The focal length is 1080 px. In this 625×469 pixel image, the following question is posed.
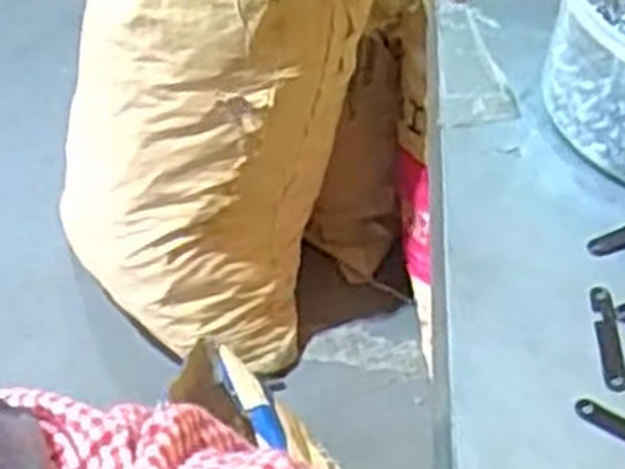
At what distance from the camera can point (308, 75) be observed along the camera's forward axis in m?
1.262

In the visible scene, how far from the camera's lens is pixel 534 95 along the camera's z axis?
0.537 metres

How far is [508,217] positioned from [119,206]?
36.50 inches

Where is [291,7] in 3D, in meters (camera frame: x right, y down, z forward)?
(-0.023, -0.251, 1.206)

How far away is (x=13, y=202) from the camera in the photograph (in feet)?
5.456

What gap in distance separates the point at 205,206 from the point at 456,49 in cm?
77.6

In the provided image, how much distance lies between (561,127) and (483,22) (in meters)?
0.101

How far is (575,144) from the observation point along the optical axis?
0.499m

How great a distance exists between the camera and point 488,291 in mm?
429

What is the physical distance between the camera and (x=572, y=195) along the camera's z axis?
1.580 feet

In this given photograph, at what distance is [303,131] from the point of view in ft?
4.363

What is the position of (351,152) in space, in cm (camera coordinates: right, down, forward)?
(5.9, -12.3, 162.8)

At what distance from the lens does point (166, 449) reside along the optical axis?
0.923ft

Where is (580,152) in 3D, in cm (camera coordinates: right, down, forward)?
(12.5, -3.8, 50.0)

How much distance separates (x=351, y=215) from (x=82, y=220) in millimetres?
422

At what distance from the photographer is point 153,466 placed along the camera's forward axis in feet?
0.893

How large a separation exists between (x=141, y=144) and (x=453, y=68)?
0.782 meters
